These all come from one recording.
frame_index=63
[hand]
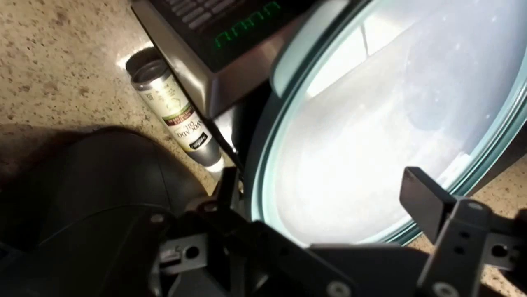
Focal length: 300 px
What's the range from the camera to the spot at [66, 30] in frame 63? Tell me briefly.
34.2 cm.
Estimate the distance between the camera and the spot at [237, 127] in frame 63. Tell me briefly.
Close to 16.2 cm.
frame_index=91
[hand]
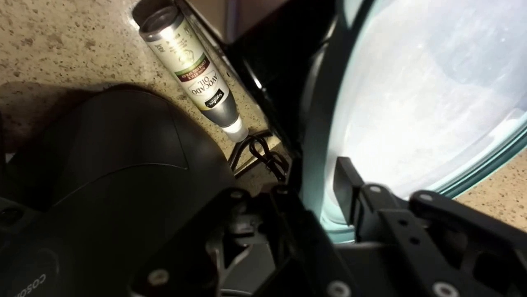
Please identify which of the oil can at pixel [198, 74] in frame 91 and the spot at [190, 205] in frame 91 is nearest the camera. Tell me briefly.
Looks like the spot at [190, 205] in frame 91.
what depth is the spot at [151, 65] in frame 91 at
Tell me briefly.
Approximately 38.8 cm.
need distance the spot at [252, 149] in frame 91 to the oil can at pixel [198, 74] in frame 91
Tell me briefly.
I'd say 20.0 cm.
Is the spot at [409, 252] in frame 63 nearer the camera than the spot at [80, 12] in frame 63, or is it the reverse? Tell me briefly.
Closer: the spot at [409, 252] in frame 63
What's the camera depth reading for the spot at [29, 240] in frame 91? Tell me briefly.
Somewhere near 25.0 cm.
